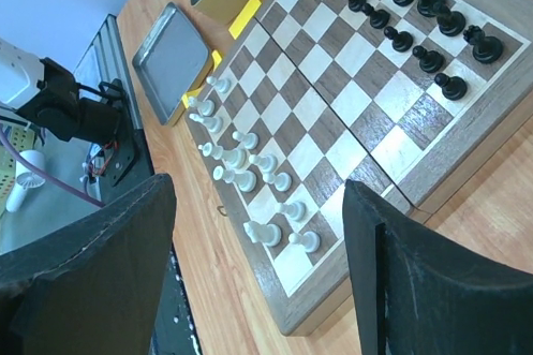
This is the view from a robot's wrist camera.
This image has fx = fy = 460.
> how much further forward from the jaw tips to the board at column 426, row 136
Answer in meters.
0.112 m.
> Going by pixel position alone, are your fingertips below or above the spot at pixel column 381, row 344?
Above.
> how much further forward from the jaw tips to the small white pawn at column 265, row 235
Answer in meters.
0.091 m.
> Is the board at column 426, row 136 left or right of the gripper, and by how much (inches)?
Right 4.2 in.
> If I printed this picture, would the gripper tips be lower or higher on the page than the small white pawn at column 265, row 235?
Higher.
